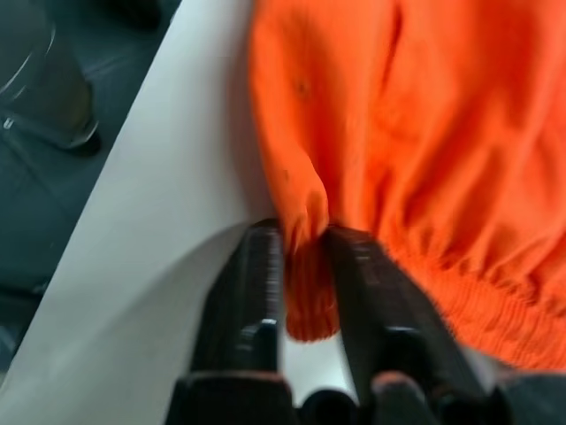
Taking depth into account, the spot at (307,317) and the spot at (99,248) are 0.06 meters apart.
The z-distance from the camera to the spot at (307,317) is 0.10 meters.
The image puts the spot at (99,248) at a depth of 0.10 meters.
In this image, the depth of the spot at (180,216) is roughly 0.10 meters.
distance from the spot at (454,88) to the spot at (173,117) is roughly 0.08 meters
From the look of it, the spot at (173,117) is 0.10 meters from the camera.
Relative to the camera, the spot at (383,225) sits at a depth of 0.10 meters.
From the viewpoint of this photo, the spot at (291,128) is 0.09 meters away.
